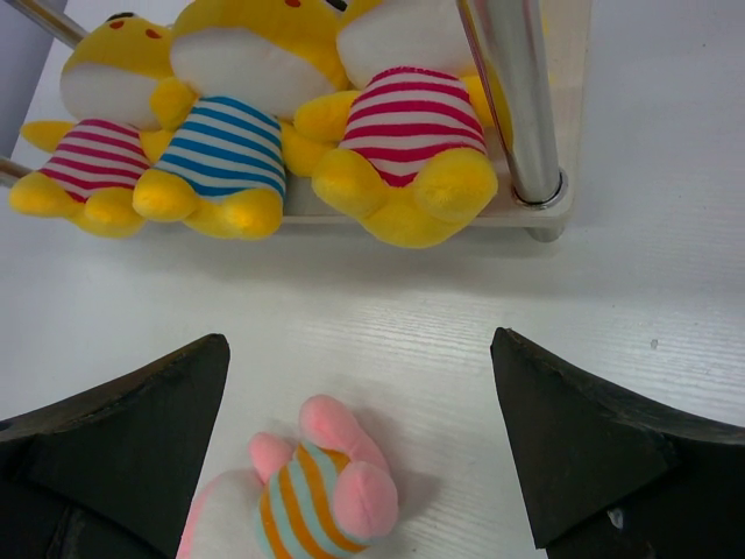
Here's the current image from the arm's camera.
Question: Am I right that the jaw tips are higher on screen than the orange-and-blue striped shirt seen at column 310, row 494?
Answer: Yes.

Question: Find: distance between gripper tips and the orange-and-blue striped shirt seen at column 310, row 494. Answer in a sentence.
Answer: From the fingertips, the distance to the orange-and-blue striped shirt seen at column 310, row 494 comes to 167 mm.

